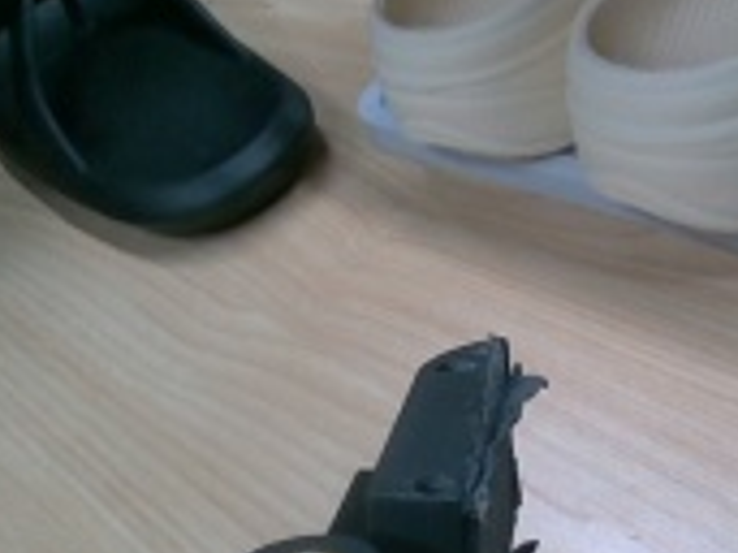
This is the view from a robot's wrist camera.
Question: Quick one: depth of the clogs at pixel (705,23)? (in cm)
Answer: about 27.6 centimetres

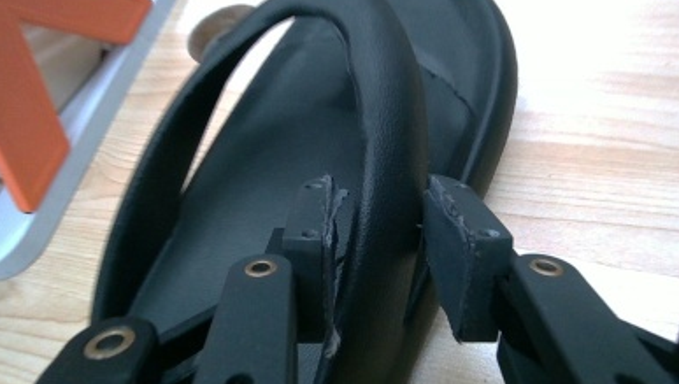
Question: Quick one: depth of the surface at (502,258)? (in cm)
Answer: about 7.1 centimetres

